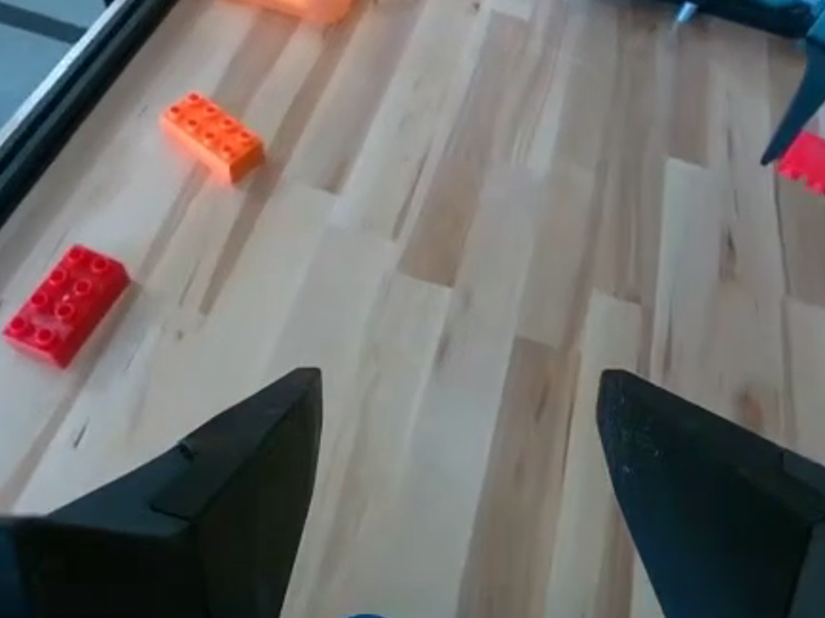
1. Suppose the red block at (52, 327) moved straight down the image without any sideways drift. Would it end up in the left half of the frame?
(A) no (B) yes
(B) yes
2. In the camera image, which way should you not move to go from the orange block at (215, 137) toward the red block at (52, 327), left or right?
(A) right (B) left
(A) right
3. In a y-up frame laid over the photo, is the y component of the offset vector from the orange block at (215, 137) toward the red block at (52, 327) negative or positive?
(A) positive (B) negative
(B) negative
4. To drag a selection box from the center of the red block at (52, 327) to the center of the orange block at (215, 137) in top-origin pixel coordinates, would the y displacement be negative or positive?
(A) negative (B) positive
(A) negative
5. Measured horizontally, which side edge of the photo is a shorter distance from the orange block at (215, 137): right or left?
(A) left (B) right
(A) left
